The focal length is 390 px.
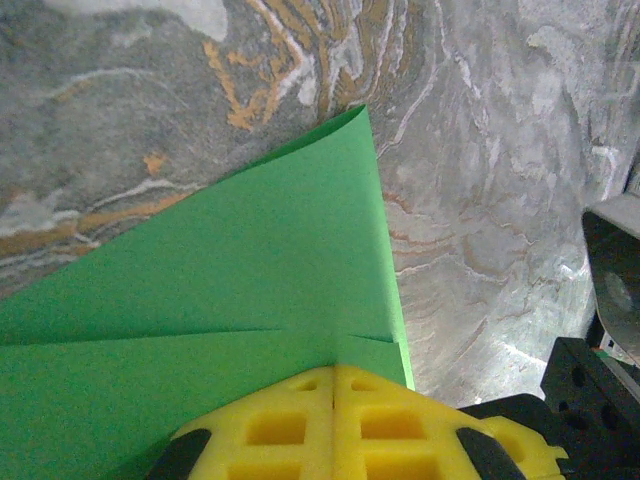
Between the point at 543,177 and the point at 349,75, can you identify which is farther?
the point at 543,177

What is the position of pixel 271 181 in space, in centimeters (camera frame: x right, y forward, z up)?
(-0.9, 6.5, 1.0)

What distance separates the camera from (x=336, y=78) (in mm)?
70

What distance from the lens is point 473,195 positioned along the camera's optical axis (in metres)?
0.118

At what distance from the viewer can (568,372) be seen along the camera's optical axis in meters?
0.128

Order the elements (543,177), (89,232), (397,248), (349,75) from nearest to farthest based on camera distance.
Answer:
(89,232) < (349,75) < (397,248) < (543,177)

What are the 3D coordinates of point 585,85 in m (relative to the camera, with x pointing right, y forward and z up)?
(0.106, 0.158, 0.063)

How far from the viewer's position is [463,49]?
9.3 centimetres

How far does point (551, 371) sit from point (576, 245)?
0.114 meters

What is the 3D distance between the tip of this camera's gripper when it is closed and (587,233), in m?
0.074

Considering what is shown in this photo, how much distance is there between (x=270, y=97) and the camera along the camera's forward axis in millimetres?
62

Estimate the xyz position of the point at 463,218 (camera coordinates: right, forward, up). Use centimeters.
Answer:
(4.2, 11.8, 0.7)

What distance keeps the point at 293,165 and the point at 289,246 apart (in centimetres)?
1.5

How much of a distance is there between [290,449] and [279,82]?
5.6cm

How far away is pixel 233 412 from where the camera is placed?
6.8cm

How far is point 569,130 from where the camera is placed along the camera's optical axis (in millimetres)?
160

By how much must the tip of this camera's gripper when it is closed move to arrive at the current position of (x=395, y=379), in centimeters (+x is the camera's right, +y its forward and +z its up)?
(1.9, 1.8, -0.4)

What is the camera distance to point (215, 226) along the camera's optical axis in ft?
0.200

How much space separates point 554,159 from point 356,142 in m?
0.121

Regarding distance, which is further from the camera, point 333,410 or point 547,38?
point 547,38

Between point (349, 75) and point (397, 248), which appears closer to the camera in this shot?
point (349, 75)

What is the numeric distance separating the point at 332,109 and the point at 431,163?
1.45 inches

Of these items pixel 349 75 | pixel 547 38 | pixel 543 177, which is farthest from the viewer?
pixel 543 177

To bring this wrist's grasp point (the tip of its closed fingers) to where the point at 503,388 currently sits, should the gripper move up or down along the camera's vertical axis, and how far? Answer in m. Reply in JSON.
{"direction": "down", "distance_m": 0.042}

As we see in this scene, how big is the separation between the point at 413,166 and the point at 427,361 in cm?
6.9

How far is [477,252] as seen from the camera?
5.18 inches

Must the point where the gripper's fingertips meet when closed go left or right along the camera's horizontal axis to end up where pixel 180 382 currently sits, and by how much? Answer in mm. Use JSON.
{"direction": "left", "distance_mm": 25}
